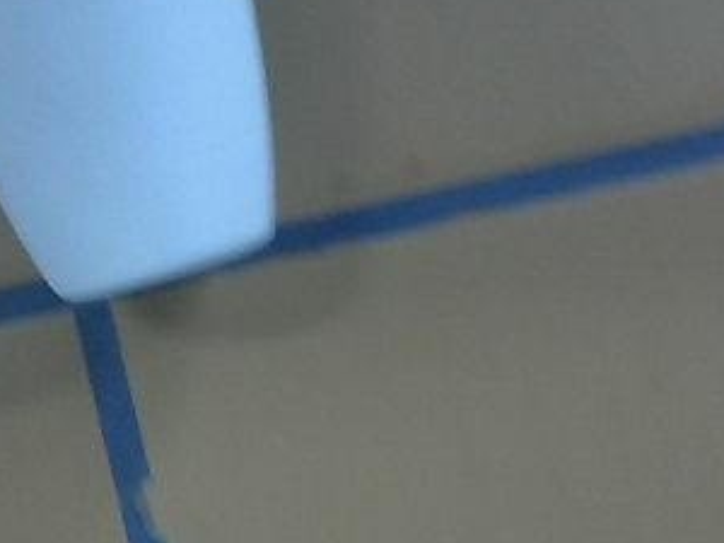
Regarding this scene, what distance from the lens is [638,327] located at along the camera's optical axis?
303mm

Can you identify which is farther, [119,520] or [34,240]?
[119,520]

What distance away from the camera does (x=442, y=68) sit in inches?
11.77

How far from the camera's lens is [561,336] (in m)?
0.301

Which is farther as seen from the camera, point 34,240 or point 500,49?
point 500,49

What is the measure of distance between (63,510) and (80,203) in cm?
9.3

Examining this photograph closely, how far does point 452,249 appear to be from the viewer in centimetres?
29.9

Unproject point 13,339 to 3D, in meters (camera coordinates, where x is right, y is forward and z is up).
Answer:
(-0.092, 0.291, -0.018)

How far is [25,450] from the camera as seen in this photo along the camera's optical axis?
0.291 metres

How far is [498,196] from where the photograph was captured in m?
0.300

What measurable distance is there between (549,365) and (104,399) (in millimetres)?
118

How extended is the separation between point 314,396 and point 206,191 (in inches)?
2.90

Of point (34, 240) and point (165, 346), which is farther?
point (165, 346)

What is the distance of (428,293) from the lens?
29.9cm

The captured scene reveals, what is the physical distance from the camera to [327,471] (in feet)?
0.974

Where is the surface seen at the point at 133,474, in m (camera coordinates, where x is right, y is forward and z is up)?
(-0.060, 0.293, -0.054)

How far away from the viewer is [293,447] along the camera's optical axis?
29.6cm

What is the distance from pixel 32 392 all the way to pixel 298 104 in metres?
0.104

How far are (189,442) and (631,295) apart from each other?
0.407 ft

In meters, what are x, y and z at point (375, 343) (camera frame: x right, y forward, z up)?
(0.003, 0.298, -0.019)

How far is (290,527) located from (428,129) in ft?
0.368
